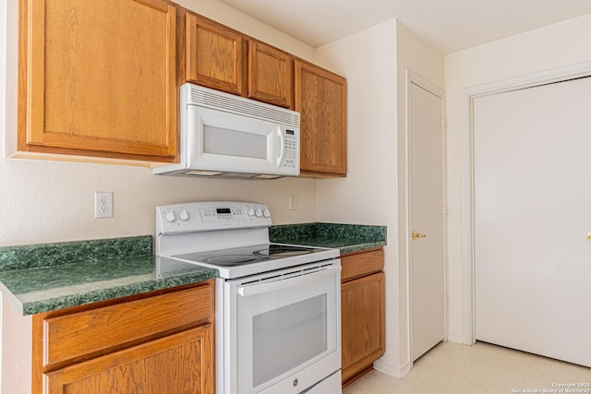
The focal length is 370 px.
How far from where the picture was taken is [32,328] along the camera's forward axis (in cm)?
104

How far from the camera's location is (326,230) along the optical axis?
2.78 meters

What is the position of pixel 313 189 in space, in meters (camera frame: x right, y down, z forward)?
(0.14, -0.06, 2.87)

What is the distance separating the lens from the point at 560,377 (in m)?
2.34

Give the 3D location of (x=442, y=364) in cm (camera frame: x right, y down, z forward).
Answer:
(101, 115, 256)

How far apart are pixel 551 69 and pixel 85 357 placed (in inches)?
121

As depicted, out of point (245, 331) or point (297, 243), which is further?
point (297, 243)

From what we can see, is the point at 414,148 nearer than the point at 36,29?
No

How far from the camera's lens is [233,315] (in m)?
1.46

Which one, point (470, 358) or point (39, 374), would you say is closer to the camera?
point (39, 374)

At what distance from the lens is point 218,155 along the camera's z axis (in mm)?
1751

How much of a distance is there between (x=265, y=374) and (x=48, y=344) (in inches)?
33.8

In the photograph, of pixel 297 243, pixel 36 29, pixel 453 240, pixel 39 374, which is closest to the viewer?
pixel 39 374

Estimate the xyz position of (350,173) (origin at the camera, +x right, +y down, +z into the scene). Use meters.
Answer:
(0.39, -0.17, 2.64)

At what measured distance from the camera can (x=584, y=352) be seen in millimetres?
2451

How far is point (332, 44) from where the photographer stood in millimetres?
2766

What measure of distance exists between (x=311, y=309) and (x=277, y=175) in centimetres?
75

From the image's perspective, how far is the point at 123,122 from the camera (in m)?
1.50

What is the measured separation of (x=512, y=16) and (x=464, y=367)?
2.32 metres

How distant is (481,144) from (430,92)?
1.87 feet

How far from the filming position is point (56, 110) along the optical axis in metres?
1.33

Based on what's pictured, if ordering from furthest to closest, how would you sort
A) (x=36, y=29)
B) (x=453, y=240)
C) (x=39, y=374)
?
1. (x=453, y=240)
2. (x=36, y=29)
3. (x=39, y=374)

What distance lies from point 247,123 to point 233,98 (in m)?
0.14
